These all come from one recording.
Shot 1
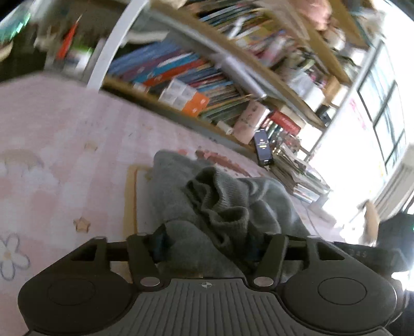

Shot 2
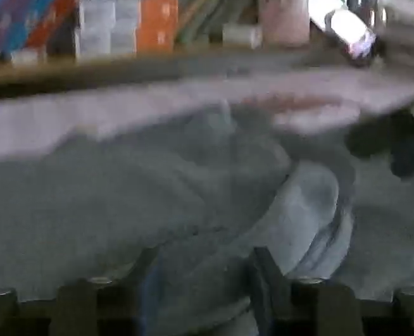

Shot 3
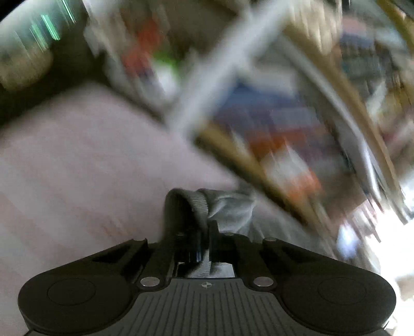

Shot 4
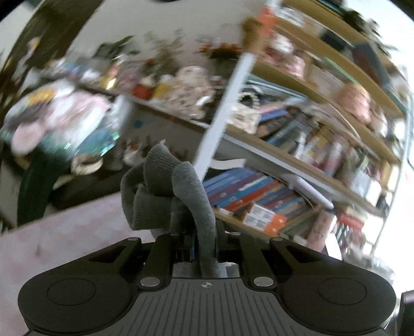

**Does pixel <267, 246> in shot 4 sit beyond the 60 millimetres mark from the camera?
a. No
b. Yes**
b

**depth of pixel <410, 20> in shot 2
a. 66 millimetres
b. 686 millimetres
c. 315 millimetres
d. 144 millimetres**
b

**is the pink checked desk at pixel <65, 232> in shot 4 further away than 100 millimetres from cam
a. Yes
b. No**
a

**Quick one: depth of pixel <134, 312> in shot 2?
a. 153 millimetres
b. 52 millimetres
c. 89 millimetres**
c

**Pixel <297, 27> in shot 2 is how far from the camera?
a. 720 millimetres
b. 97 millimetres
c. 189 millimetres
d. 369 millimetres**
a

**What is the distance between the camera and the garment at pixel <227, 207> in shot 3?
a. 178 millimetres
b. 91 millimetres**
a

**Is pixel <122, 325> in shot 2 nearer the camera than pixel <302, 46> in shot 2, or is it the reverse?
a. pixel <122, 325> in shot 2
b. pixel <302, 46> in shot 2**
a

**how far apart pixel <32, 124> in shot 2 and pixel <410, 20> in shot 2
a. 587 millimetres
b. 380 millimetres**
a

